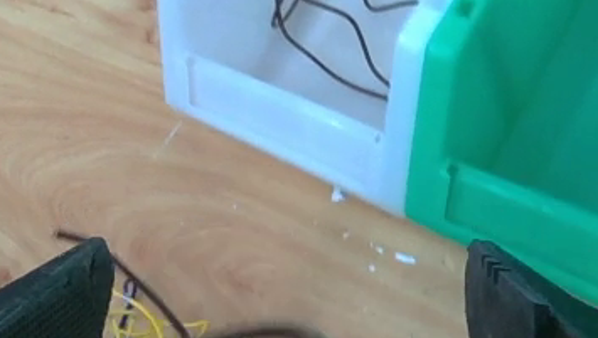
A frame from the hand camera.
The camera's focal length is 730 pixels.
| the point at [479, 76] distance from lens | 9.0 in |
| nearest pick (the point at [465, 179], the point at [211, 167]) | the point at [465, 179] |
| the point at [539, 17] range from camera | 10.0 in |
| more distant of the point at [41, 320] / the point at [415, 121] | the point at [415, 121] |
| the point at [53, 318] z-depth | 4.6 in |
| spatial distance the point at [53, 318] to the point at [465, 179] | 5.8 in |
